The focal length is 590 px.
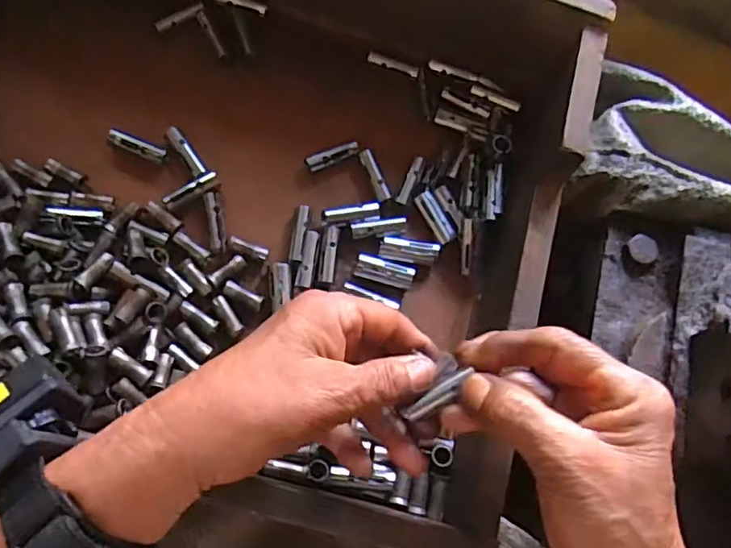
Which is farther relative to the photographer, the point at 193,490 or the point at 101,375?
the point at 101,375

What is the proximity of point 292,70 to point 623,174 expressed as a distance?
0.227 m

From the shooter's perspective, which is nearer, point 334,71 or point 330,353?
point 330,353

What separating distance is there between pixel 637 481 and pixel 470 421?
0.069 m

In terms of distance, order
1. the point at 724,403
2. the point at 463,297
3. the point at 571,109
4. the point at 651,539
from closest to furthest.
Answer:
the point at 651,539 < the point at 724,403 < the point at 571,109 < the point at 463,297

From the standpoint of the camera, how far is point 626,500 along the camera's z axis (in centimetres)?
22.9

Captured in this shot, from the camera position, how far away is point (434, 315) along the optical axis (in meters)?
0.387

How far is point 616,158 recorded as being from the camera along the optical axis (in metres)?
0.387

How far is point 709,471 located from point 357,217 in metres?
0.240

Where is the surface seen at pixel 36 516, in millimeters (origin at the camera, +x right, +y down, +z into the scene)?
(-121, 89, 213)

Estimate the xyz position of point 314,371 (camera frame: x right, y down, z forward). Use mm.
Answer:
(-21, 40, 243)

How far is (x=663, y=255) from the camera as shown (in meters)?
0.377

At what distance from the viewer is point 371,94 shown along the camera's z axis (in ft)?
1.342

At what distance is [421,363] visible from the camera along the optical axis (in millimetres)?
276

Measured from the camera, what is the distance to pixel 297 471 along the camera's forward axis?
1.075 feet

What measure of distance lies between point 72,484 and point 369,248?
21.8cm

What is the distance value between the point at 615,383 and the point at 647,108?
0.233 m

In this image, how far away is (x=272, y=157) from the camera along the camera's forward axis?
39.1 cm

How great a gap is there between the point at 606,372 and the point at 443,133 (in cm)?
21.6

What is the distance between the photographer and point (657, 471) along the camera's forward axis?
0.237 m

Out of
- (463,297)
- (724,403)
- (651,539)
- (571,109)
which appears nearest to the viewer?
(651,539)

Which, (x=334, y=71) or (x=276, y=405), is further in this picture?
(x=334, y=71)

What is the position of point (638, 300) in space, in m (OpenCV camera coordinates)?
(0.169, 0.017, 0.373)
